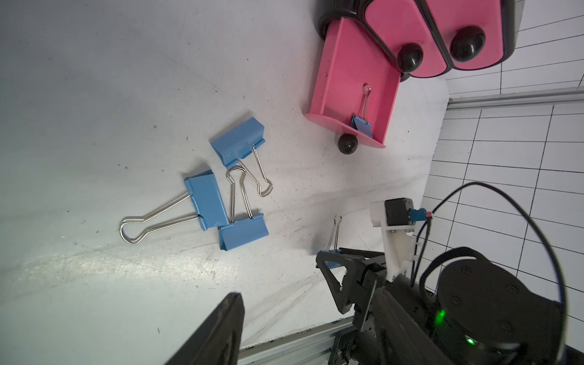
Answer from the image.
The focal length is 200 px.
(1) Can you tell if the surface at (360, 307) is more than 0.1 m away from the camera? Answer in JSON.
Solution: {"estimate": true}
